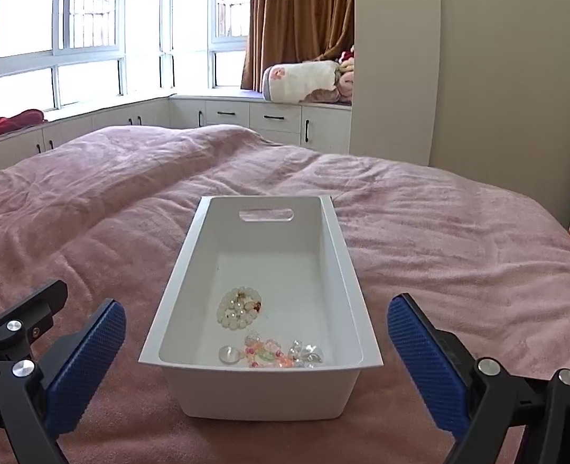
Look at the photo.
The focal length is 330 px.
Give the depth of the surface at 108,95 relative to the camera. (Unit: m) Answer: About 2.276 m from the camera.
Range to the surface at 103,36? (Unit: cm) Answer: It's 204.5 cm away.
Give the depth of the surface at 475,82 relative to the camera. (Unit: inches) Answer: Depth: 44.1 in.
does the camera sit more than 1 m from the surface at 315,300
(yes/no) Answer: No
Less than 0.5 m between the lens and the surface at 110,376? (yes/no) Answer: Yes
